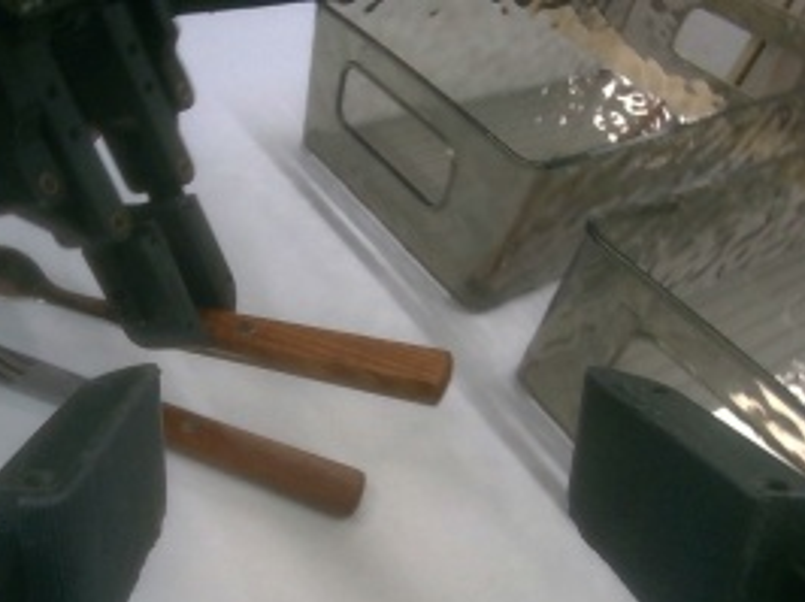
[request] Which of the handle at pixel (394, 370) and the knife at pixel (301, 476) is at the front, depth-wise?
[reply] The handle
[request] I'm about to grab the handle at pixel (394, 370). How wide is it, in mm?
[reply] 14 millimeters
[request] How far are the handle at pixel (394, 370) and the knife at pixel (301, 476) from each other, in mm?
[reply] 56 millimeters
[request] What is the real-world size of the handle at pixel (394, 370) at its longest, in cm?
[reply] 7.2 centimeters
